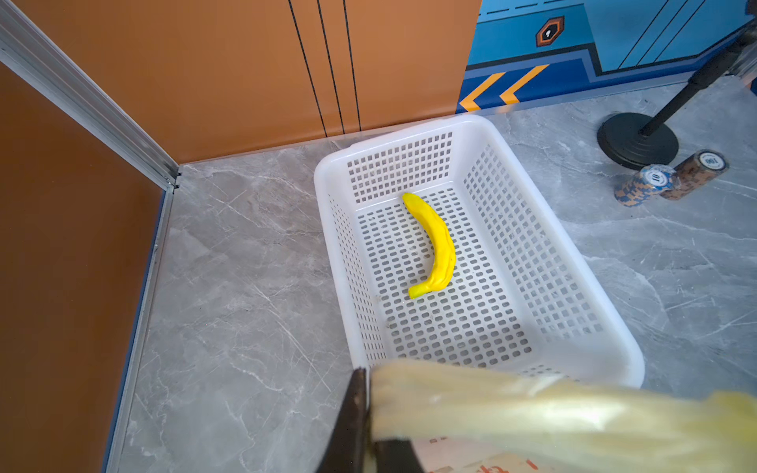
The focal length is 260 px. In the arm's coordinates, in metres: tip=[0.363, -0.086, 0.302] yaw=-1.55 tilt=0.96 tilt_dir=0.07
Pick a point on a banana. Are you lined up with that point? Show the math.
Banana: at (445, 260)
Where the gripper would land if lowered vertically: (383, 385)
Error right in the picture ≈ 0.093 m
Error up in the picture ≈ 0.141 m
Picture right, in the arm's axes = (cos(yaw), sin(yaw)) = (cos(-1.55), sin(-1.55)) = (0.021, -1.000)
Picture up, in the arm's axes = (-sin(yaw), cos(yaw)) = (1.000, 0.021)
Move = error right × picture right + error up × picture up = 0.093 × (0.021, -1.000) + 0.141 × (1.000, 0.021) = (0.143, -0.090) m
Goal = tip + move = (0.363, -0.086) + (0.143, -0.090) = (0.506, -0.176) m
Distance to move = √(0.143² + (-0.090)²) = 0.169 m
Lined up (within 0.02 m)? 0.169 ≥ 0.02, so no
